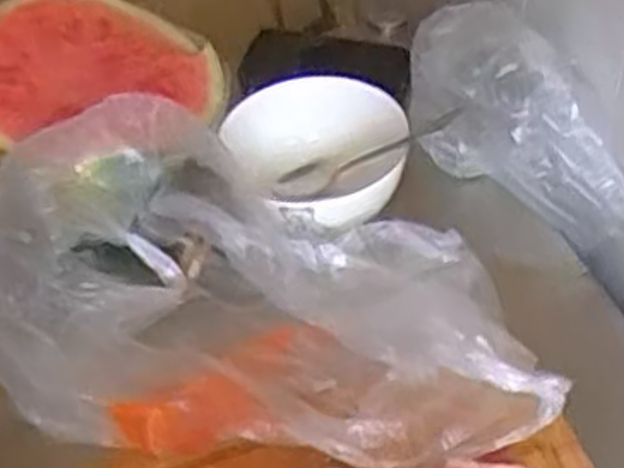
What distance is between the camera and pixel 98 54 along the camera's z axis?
29.30 inches

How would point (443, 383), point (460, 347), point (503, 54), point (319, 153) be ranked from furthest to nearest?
point (319, 153), point (503, 54), point (443, 383), point (460, 347)

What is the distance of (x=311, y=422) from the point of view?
1.850 feet

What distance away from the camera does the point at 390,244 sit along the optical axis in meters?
0.696

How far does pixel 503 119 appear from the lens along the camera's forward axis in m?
0.724

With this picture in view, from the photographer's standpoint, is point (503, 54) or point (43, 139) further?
point (503, 54)

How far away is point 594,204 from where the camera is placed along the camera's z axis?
0.726 m

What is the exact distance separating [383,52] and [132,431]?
44.5 cm

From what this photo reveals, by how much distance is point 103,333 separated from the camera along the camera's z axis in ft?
2.076

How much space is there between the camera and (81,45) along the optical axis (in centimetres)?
74.0

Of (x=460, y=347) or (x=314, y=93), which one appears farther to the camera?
(x=314, y=93)

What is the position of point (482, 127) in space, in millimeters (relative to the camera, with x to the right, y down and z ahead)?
(125, -78, 736)

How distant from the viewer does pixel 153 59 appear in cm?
74.7

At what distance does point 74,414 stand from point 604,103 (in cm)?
40.5

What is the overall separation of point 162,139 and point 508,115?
9.70 inches

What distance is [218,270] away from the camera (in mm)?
741

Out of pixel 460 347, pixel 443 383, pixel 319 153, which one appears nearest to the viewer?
pixel 460 347

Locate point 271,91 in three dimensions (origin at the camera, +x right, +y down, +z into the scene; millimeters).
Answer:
(-31, -110, 789)

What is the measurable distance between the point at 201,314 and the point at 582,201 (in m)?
0.288

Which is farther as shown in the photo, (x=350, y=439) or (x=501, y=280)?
(x=501, y=280)

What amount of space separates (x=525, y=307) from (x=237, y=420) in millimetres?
257

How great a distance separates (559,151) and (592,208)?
49mm

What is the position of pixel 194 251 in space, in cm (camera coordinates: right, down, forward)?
(-8.7, 1.3, 75.1)
